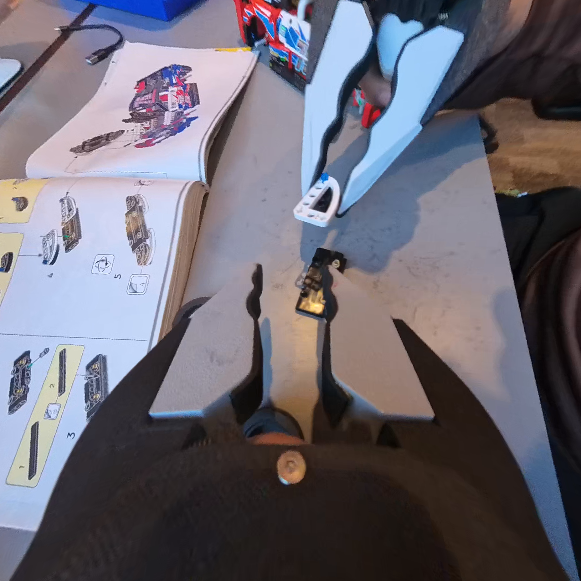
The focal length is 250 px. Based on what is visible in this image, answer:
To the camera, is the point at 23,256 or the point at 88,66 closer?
the point at 23,256

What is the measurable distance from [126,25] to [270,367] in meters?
0.579

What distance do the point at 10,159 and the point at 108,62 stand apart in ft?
0.655

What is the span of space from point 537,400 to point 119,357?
0.281 meters

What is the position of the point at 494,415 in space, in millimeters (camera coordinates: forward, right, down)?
(160, 131, 80)

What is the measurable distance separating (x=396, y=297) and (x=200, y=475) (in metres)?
0.181

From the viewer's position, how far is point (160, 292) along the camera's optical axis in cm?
18.8

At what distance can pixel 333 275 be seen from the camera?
0.120m

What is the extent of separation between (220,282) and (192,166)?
11.6 cm

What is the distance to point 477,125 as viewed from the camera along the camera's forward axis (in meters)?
0.266

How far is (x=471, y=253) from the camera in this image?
20.8cm

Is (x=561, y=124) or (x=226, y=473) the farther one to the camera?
(x=561, y=124)

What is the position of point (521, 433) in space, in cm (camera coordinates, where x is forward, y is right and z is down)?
(15.5, 14.4, 9.0)

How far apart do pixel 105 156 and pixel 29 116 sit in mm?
172

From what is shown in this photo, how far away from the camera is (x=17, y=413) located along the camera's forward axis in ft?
0.561

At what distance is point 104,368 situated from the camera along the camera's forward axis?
175 mm

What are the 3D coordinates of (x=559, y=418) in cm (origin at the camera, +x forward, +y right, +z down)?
(21.8, 23.6, 11.3)

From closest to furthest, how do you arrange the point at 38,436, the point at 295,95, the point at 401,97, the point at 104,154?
the point at 401,97 < the point at 38,436 < the point at 104,154 < the point at 295,95

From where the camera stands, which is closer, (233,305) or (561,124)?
(233,305)

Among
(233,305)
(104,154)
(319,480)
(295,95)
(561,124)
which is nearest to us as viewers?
(319,480)

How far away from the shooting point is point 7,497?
0.504 feet

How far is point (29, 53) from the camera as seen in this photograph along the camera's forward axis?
0.386 metres

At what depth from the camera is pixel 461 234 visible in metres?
0.215
